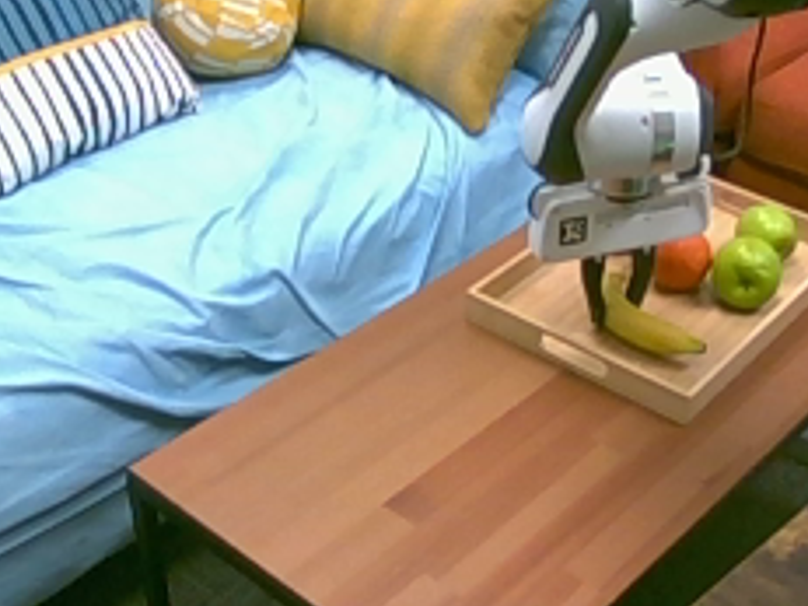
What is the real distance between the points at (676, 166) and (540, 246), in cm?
18.9
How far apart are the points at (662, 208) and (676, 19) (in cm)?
37.5
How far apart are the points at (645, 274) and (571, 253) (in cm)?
10.2
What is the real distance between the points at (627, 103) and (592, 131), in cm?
5.3
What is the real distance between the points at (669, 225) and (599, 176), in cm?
21.3
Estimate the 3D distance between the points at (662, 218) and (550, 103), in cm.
26.1
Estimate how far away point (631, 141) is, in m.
1.265
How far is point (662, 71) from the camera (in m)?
1.293
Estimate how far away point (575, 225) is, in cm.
143.1
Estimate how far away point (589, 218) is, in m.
1.435
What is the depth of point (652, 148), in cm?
127.3
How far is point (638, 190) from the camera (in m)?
1.402
